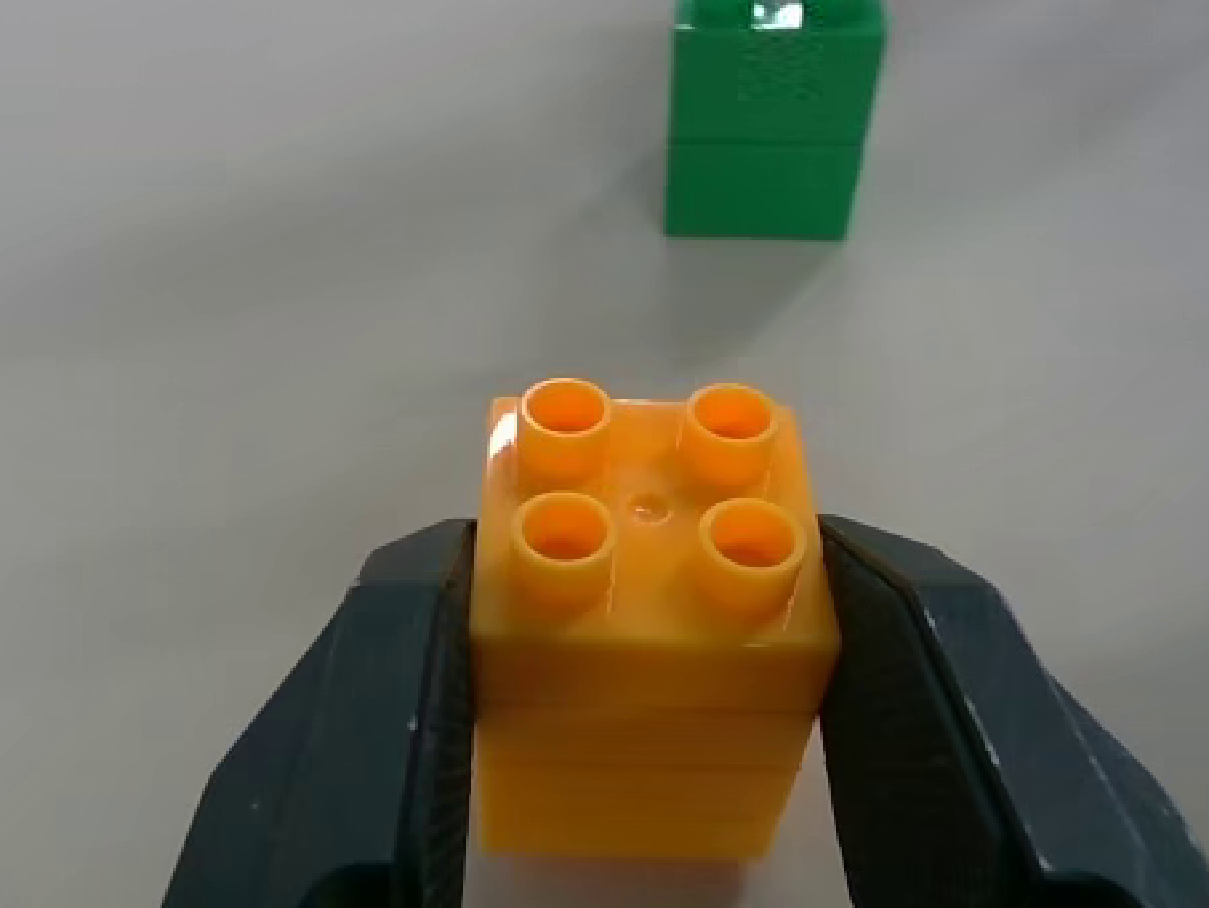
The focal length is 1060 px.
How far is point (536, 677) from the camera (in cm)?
8.9
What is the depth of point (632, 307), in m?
0.168
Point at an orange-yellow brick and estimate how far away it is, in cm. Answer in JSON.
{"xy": [648, 619], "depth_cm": 8.6}
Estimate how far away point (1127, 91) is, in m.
0.193
